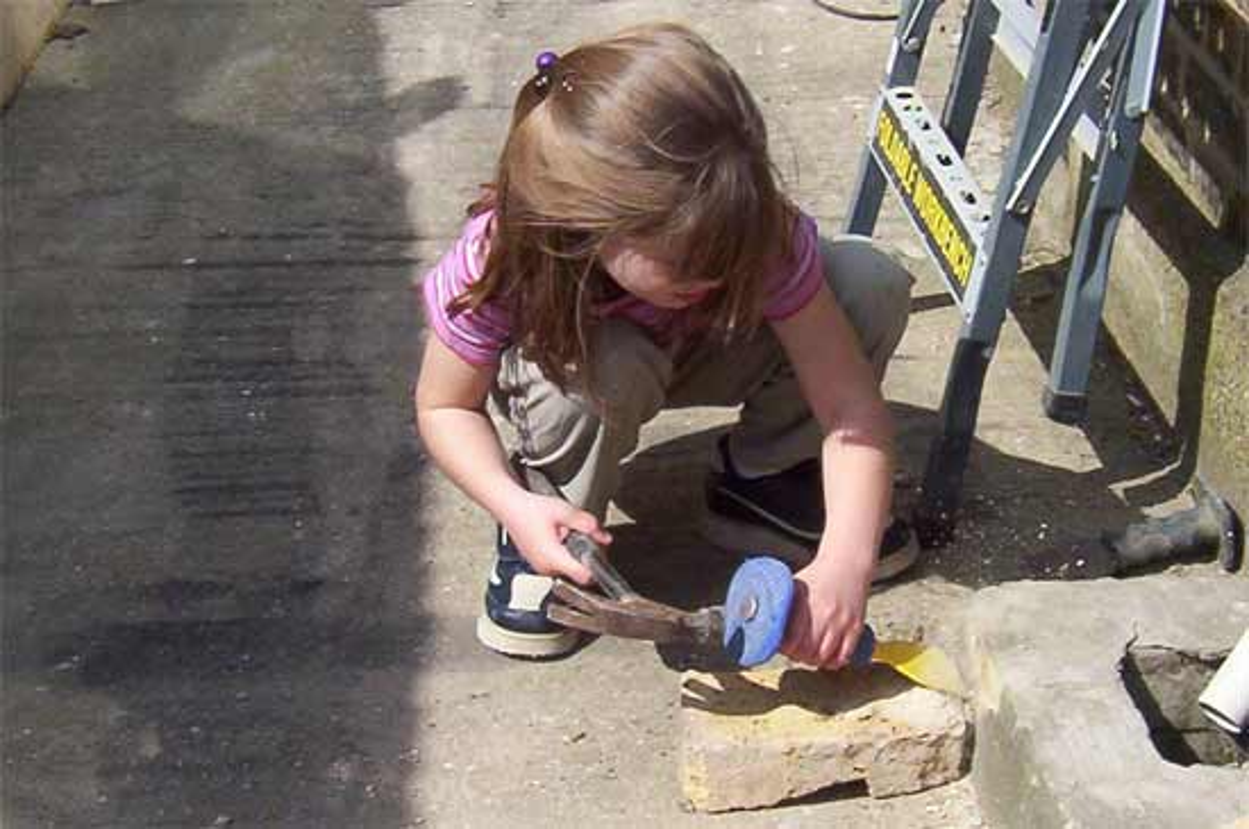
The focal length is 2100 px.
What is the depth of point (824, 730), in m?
2.826
